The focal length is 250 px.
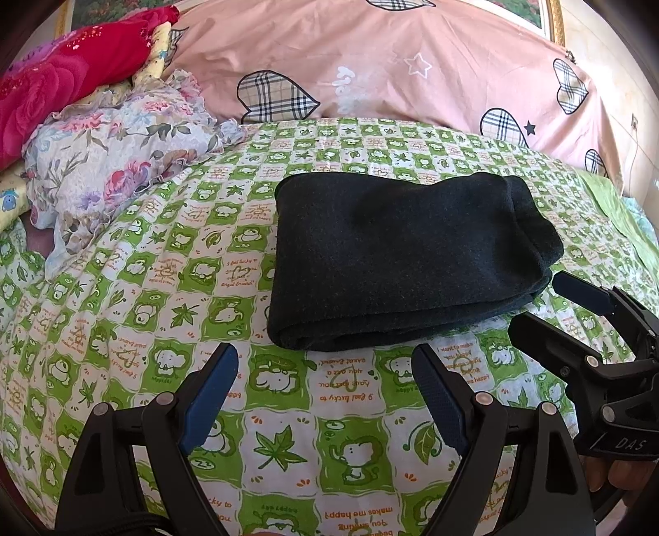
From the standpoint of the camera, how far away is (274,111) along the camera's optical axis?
0.452 meters

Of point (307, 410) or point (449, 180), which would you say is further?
point (449, 180)

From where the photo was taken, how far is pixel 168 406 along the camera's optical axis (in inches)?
2.54

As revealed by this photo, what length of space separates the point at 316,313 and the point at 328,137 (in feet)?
1.284

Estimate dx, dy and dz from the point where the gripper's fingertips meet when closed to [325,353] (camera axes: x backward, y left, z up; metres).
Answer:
(-0.028, -0.001, -0.015)

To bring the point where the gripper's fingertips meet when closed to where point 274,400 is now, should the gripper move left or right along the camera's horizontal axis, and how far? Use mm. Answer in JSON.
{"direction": "left", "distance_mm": 29}

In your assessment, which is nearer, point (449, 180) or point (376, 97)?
point (449, 180)

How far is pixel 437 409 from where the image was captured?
0.265 feet

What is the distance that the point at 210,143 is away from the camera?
1.320ft

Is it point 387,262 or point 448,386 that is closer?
point 448,386

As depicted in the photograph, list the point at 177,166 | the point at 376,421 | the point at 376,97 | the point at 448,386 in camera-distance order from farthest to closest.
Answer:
the point at 376,97
the point at 177,166
the point at 376,421
the point at 448,386

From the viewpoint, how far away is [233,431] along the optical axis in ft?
0.381

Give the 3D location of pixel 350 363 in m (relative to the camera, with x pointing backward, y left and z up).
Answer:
(-0.153, -0.017, -0.054)

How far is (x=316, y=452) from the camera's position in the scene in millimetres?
111

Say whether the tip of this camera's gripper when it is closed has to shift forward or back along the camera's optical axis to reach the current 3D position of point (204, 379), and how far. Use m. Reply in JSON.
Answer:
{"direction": "back", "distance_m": 0.048}

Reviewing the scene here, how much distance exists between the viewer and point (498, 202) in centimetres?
17.3

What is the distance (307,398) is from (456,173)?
0.415 m

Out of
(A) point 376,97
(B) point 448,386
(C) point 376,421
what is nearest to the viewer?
(B) point 448,386

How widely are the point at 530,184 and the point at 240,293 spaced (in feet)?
1.822

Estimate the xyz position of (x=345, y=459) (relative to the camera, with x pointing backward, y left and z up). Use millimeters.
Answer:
(-108, -11, -96)

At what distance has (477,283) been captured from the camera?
13.6cm

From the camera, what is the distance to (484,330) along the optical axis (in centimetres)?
16.7

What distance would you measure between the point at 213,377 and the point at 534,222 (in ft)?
0.827

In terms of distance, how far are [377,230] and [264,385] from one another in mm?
123

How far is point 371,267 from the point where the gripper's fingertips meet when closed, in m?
0.049

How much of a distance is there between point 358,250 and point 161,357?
0.510 feet

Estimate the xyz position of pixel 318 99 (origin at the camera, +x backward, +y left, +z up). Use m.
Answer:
(-0.429, 0.012, 0.364)
